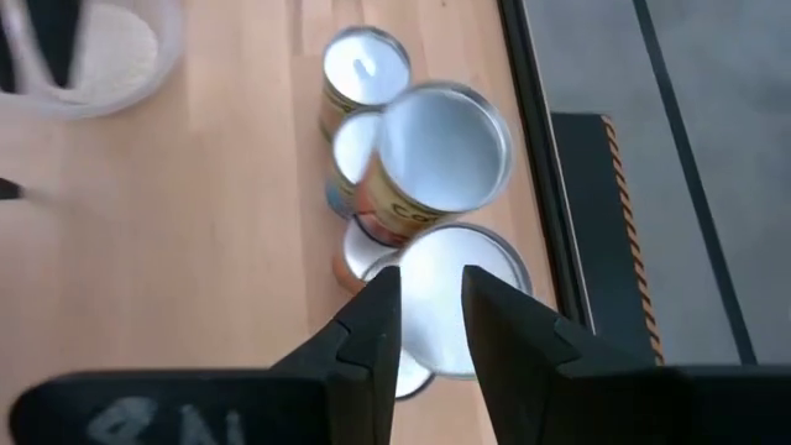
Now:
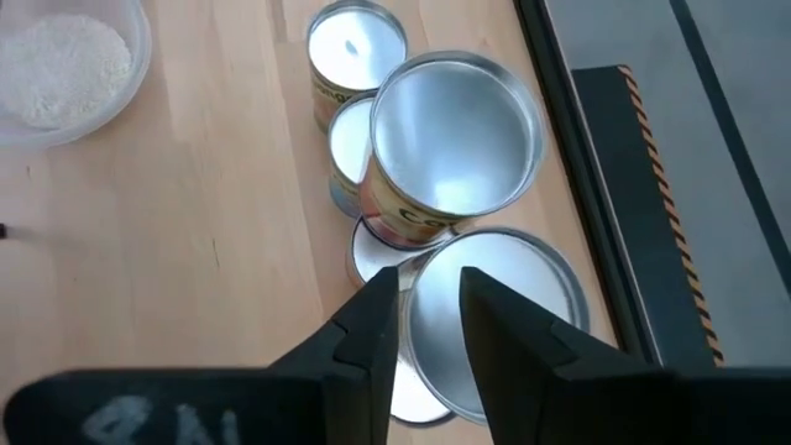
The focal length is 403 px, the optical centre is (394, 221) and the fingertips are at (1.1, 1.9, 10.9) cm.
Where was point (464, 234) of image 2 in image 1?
[440, 226]
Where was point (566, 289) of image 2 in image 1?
[516, 273]
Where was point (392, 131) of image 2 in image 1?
[396, 140]
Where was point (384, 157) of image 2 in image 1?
[389, 160]
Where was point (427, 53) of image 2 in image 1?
[428, 80]
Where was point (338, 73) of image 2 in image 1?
[347, 88]
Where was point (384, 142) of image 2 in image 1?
[389, 148]
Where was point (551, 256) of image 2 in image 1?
[507, 250]
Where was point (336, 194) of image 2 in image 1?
[331, 195]
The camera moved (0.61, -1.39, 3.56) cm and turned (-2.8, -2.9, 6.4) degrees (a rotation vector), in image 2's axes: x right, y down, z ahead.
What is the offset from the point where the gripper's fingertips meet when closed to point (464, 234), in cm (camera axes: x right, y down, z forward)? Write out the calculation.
Same point in image 1: (440, 226)
Lens distortion: small
Without the rotation = (440, 226) rotated by (2.8, 2.9, -6.4) degrees = (460, 200)
Parallax in y = 200 - 234 = -34 px
Pixels from centre = 200 - 221 = -21 px
Depth = (focal length * move down - pixels from centre * move ahead) / parallax = (403 * (-1.39) - (-21) * 3.56) / (-34) = (-560.17 - (-74.76)) / (-34) = -485.41 / (-34) = 14.3 cm
Right of the camera = (x - centre x) * depth / focal length = (464 - 394) * 14.3 / 403 = 2.5 cm
Down from the camera = (y - centre y) * depth / focal length = (234 - 221) * 14.3 / 403 = 0.5 cm
Offset = (right, down, depth) - fingertips = (2.5, 0.5, 14.3) - (1.1, 1.9, 10.9) = (1.4, -1.4, 3.4) cm
Between the fingers? no
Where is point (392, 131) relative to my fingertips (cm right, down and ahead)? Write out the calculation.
Same point in image 1: (396, 140)
Lens distortion: small
Without the rotation = (396, 140) rotated by (2.8, 2.9, -6.4) degrees = (406, 118)
Parallax in x = 406 - 392 = 14 px
Pixels from centre = 406 - 394 = 12 px
Depth = (focal length * move right - pixels from centre * move ahead) / parallax = (403 * 0.61 - 12 * 3.56) / 14 = (245.83 - 42.72) / 14 = 203.11 / 14 = 14.5 cm
Right of the camera = (x - centre x) * depth / focal length = (392 - 394) * 14.5 / 403 = -0.1 cm
Down from the camera = (y - centre y) * depth / focal length = (131 - 221) * 14.5 / 403 = -3.2 cm
Offset = (right, down, depth) - fingertips = (-0.1, -3.2, 14.5) - (1.1, 1.9, 10.9) = (-1.2, -5.1, 3.6) cm
Between the fingers? no
